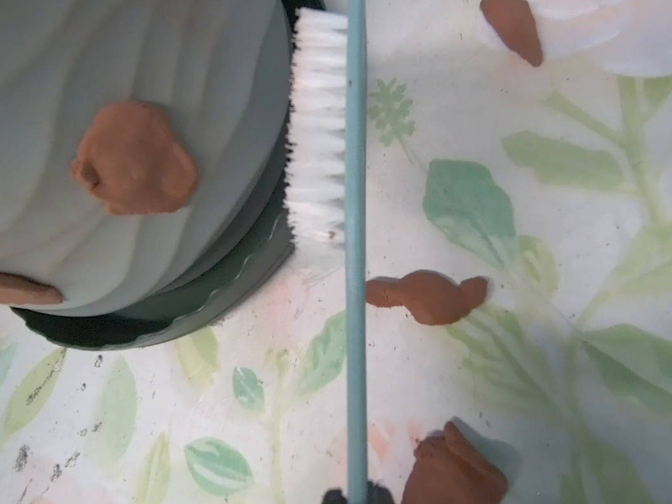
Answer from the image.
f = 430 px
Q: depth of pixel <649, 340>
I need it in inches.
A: 5.5 inches
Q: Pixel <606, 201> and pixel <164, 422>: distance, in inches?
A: 8.1 inches
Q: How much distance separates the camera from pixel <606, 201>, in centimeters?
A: 15.7 centimeters
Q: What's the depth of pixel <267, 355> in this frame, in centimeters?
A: 19.2 centimeters
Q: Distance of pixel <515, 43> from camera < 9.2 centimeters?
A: Nope
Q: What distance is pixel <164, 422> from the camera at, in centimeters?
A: 20.2 centimeters
